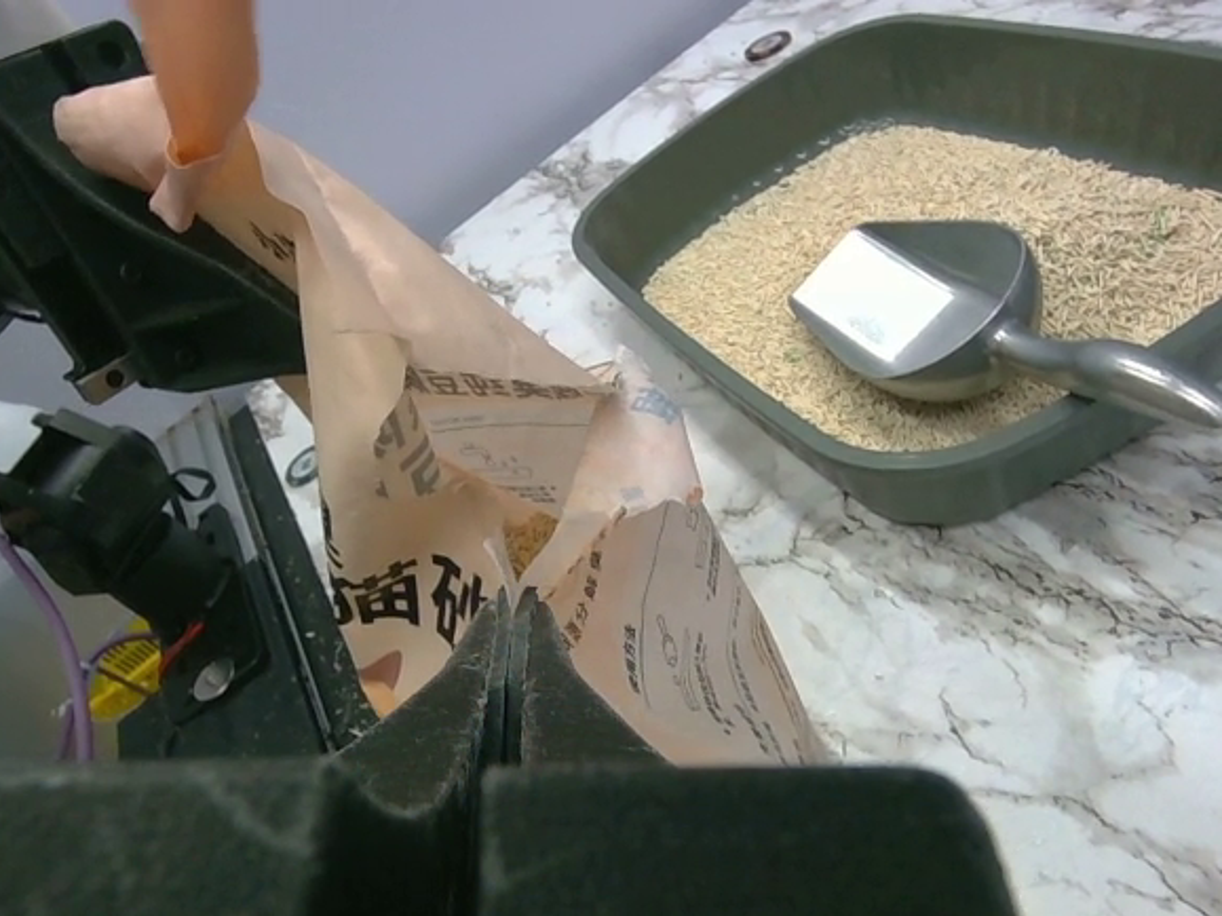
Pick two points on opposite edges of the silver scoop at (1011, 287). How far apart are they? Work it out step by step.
Actual span ≈ 5.9 cm
Opposite edges: (1003, 380), (1017, 235)
Apparent span = sqrt((1017 - 1003)^2 + (380 - 235)^2) = 146 px
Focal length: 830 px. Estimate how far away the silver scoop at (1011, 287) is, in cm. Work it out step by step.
Depth = focal length * actual span / apparent span = 830 * 5.9 / 146 = 33.5 cm
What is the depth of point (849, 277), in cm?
41.0
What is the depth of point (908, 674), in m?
0.31
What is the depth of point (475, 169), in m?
0.79
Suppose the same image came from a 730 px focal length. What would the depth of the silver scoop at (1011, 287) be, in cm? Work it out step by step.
Depth = focal length * actual span / apparent span = 730 * 5.9 / 146 = 29.5 cm
